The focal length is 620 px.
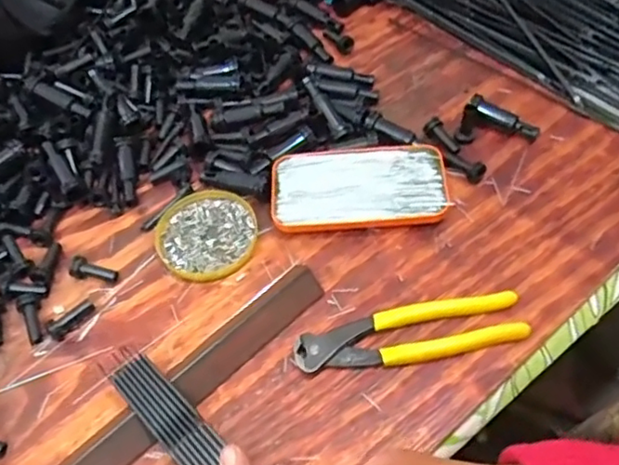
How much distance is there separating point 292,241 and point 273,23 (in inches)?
10.81

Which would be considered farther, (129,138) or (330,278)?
(129,138)

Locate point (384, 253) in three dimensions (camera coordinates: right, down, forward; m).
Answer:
(0.061, 0.017, 0.505)

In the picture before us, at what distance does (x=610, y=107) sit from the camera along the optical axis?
0.587 m

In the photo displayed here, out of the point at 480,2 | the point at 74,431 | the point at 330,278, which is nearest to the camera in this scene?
the point at 74,431

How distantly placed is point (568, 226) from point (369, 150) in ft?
0.579

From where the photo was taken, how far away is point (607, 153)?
54.1 cm

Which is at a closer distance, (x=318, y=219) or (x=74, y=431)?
(x=74, y=431)

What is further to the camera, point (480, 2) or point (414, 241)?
point (480, 2)

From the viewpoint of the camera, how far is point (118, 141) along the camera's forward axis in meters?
0.576

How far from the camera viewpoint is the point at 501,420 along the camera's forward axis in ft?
3.775

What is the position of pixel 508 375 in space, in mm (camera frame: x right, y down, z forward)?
(141, 101, 441)

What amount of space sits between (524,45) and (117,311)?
459 millimetres

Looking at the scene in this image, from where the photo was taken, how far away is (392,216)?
507 millimetres

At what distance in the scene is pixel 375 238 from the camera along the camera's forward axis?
1.684 ft

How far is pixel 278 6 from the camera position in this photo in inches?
26.91

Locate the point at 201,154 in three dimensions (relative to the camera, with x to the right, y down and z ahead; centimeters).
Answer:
(-10.0, -7.2, 57.6)

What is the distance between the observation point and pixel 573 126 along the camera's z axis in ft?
1.850

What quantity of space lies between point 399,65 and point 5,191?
0.395m

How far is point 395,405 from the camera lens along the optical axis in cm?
43.2

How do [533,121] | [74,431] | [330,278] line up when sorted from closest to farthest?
[74,431] < [330,278] < [533,121]

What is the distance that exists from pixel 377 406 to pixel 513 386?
0.356 feet

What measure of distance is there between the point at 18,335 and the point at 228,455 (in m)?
0.210
